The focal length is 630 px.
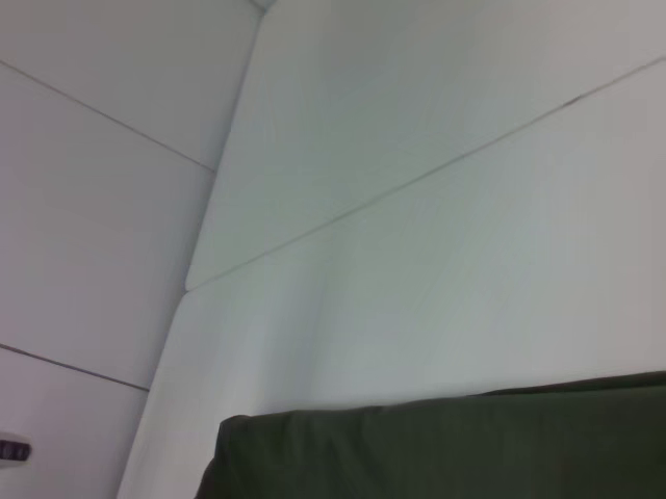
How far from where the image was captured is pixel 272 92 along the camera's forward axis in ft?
3.44

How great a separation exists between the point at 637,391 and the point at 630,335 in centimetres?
3.7

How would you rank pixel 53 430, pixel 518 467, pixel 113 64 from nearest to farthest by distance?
1. pixel 518 467
2. pixel 53 430
3. pixel 113 64

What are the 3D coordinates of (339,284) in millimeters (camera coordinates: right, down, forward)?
(0, 31, 621)

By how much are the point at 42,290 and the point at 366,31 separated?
59.5cm

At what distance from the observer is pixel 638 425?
31.2 cm

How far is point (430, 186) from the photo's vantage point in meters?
0.56

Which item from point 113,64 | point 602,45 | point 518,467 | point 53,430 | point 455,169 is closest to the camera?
point 518,467

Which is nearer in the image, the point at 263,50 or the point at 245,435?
the point at 245,435

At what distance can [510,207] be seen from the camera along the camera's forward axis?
1.524ft

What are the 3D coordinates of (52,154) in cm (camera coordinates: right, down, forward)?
(-44.5, -15.3, 98.8)

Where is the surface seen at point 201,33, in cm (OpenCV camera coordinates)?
(-26.2, -41.6, 120.5)

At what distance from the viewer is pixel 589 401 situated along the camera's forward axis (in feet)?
1.11

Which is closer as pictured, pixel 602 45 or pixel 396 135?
pixel 602 45

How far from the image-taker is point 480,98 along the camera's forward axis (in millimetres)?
555

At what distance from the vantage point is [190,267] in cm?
105.9

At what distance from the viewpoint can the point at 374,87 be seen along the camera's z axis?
2.425ft

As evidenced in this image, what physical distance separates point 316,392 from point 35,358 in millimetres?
535

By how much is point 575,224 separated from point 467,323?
101 millimetres

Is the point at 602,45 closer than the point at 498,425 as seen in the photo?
No

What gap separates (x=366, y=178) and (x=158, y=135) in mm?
573

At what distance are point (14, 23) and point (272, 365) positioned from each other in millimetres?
727

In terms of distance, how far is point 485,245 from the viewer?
0.47 m
